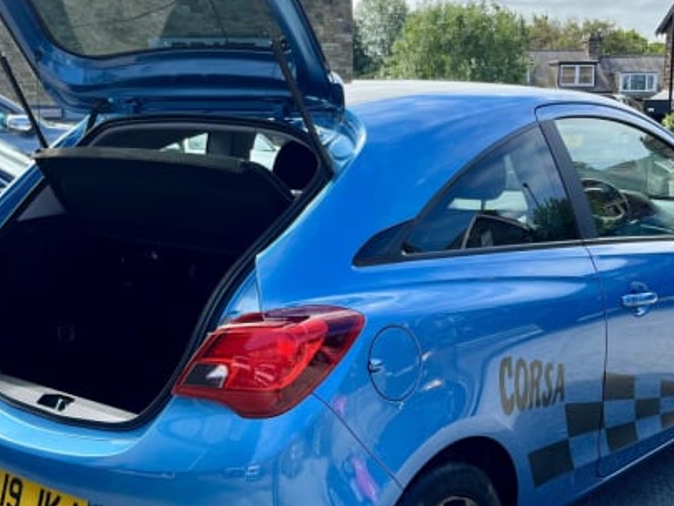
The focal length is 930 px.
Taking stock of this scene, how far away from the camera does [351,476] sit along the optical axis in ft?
6.84

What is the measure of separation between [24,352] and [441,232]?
4.51ft

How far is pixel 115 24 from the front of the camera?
2.81 m

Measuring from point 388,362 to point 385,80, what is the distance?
4.53 feet

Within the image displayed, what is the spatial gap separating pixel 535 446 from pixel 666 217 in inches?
54.9

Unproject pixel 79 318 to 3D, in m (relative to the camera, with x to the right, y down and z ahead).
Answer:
(-0.89, 0.23, 3.20)

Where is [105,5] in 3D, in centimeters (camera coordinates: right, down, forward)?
(-69, -74, 279)

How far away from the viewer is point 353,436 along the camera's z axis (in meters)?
2.09

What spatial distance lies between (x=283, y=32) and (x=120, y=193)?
3.00ft

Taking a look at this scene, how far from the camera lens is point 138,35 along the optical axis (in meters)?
2.78

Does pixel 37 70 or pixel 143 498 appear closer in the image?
pixel 143 498

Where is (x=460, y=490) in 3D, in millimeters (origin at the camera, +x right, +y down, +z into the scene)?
(317, 612, 2398)

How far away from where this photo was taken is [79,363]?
10.3ft

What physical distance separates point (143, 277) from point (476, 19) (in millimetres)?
65140

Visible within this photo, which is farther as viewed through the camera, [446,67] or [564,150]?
[446,67]

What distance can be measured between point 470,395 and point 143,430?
2.72 feet

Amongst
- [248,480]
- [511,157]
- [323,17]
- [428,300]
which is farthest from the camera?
[323,17]

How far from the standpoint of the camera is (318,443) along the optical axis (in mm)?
2037

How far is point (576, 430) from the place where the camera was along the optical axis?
289 centimetres

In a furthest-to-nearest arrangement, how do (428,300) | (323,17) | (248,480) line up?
(323,17)
(428,300)
(248,480)

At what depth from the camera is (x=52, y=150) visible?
9.55 ft

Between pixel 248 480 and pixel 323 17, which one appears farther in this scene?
pixel 323 17

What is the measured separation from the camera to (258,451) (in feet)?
6.54
